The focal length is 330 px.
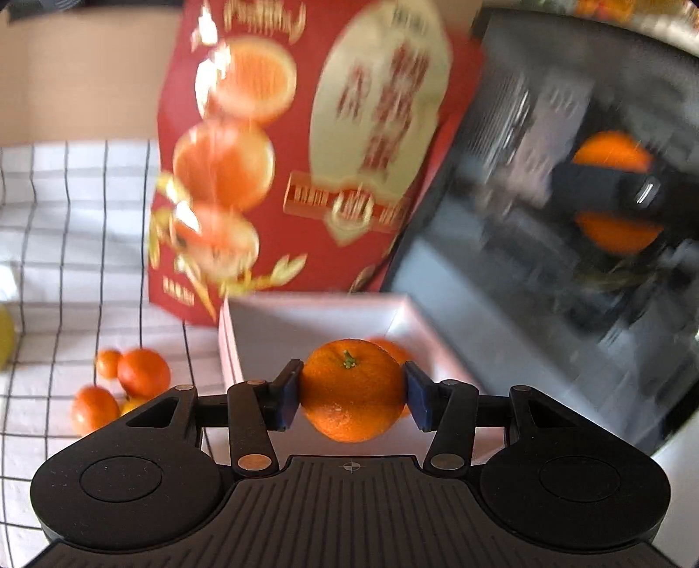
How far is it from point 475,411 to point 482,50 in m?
0.330

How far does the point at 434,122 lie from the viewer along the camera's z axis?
0.877 feet

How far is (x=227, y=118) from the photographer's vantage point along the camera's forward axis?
0.210 m

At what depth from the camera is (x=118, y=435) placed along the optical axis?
57mm

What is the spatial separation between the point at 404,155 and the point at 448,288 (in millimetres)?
144

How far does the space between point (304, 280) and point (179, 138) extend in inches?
6.63

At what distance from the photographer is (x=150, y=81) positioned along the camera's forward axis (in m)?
0.223

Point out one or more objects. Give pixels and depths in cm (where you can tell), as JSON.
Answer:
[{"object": "dark glass-fronted case", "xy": [568, 262]}, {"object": "checked cloth", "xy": [66, 262]}, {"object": "pink box", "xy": [280, 323], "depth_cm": 30.1}, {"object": "tall red snack bag", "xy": [306, 153], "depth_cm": 23.9}]

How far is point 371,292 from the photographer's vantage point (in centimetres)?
35.6

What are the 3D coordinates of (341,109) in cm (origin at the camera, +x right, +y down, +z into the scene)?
(-0.6, -14.0, 22.7)

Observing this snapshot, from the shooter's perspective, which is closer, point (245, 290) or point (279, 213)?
point (279, 213)

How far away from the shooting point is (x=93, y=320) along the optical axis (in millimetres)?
258

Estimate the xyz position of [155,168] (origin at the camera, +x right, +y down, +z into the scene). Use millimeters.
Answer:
(-198, -123, 276)

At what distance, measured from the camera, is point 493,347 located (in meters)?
0.282

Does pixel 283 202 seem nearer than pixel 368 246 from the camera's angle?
Yes

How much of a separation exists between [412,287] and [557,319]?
0.169 meters

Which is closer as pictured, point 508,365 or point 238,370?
point 238,370

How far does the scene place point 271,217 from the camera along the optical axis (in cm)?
25.9
